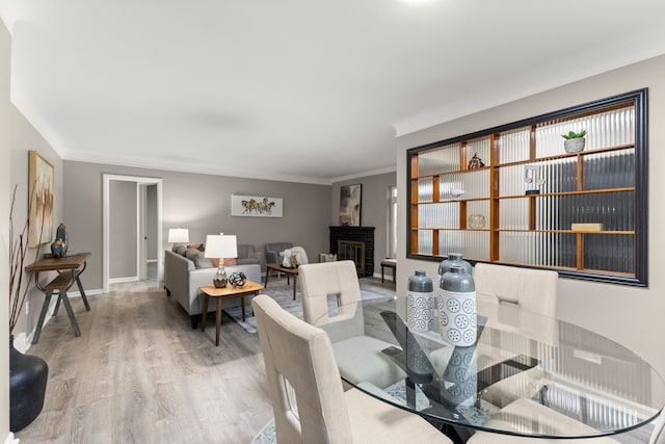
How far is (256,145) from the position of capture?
4.68m

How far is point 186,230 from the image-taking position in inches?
227

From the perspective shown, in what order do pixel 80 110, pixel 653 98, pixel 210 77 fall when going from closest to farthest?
pixel 653 98, pixel 210 77, pixel 80 110

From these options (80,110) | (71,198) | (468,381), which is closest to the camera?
(468,381)

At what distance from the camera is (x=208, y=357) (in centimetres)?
278

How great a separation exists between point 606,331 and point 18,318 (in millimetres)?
4572

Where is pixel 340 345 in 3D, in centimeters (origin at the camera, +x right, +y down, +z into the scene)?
(4, 67, 167)

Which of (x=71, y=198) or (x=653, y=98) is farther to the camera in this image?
(x=71, y=198)

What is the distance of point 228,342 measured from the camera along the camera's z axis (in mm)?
3105

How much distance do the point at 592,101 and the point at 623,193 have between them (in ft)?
2.23

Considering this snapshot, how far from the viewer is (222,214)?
6.55m

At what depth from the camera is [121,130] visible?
3893 millimetres

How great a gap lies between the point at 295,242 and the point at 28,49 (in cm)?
588

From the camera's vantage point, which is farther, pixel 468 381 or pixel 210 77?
pixel 210 77

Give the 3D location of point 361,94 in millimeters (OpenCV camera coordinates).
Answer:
(258, -1155, 2807)

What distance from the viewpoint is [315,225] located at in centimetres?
791

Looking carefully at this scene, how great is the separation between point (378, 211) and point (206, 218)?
3.62m

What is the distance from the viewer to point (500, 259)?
9.30 feet

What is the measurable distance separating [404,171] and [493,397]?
110 inches

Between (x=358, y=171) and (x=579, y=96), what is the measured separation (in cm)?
479

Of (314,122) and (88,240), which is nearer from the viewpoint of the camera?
(314,122)

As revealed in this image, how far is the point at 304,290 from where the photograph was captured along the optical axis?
2037 millimetres

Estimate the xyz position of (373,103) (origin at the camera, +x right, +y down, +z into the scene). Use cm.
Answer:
(40, -116, 303)
